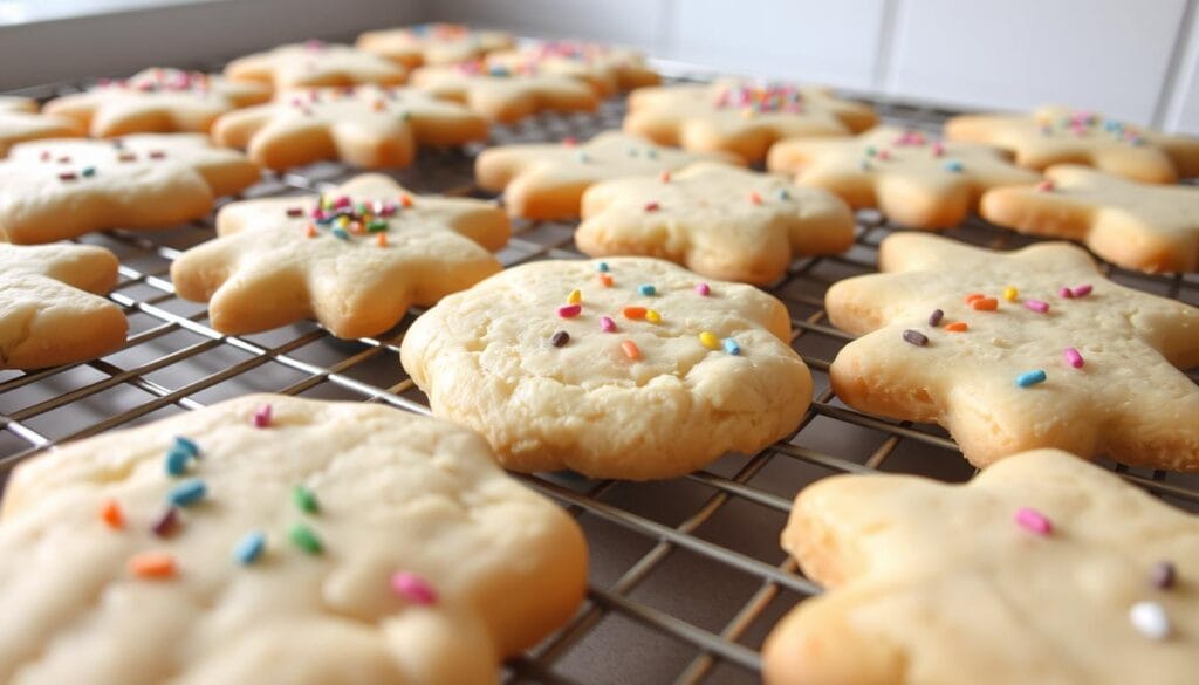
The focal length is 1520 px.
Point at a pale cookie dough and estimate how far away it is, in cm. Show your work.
Position in the image: (609, 369)
Opposite edges: (401, 354), (810, 379)
Size in the image = sqrt((810 - 401)^2 + (379 - 354)^2) = 410 px
Actual size: about 7.0 cm
Depth = focal length * actual size / size in the image = 1520 * 7.0 / 410 = 26.0 cm
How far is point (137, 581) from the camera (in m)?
0.202
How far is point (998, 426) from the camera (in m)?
0.251
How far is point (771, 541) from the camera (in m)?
0.263
